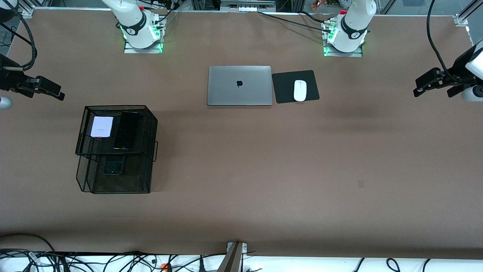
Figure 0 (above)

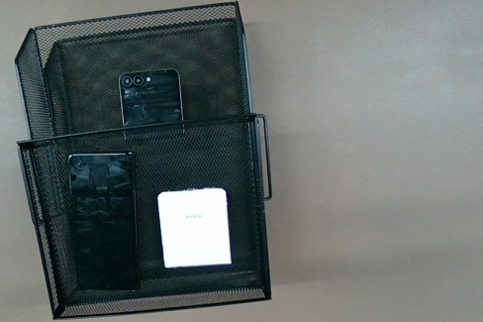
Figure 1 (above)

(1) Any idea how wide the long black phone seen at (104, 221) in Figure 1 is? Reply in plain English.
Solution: Somewhere near 0.072 meters.
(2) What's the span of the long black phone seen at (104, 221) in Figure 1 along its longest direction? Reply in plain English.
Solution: Roughly 0.155 meters at its longest.
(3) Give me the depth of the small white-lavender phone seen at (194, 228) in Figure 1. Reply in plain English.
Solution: About 0.413 meters.
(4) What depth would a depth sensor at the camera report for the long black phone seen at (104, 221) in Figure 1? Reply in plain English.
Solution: About 0.424 meters from the camera.
